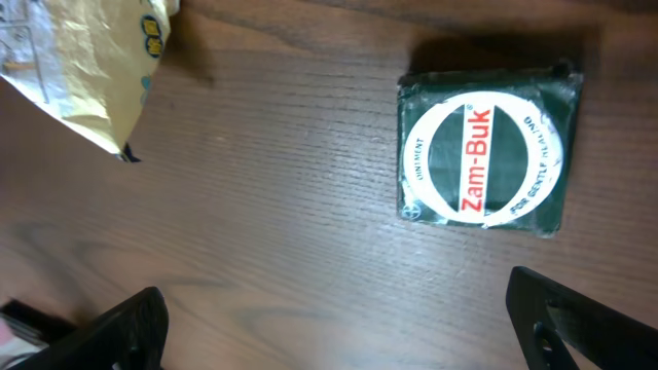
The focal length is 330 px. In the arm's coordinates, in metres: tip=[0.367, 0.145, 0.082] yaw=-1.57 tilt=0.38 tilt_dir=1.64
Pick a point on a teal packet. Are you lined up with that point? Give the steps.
Teal packet: at (487, 121)
Spot straight below the gripper: (393, 178)
Offset right in the picture: about 0.036 m
Offset up in the picture: about 0.041 m
Picture right, in the arm's axes = (cos(yaw), sin(yaw)) = (cos(-1.57), sin(-1.57)) = (0.001, -1.000)
Picture up, in the arm's axes = (-sin(yaw), cos(yaw)) = (1.000, 0.001)
Move = offset right * picture right + offset up * picture up = 0.036 * (0.001, -1.000) + 0.041 * (1.000, 0.001) = (0.041, -0.036) m
Goal = tip + move = (0.367, 0.145) + (0.041, -0.036) = (0.408, 0.109) m
Length of the move = sqrt(0.041^2 + (-0.036)^2) = 0.055 m
Lined up (within 0.02 m)? 0.055 >= 0.02, so no
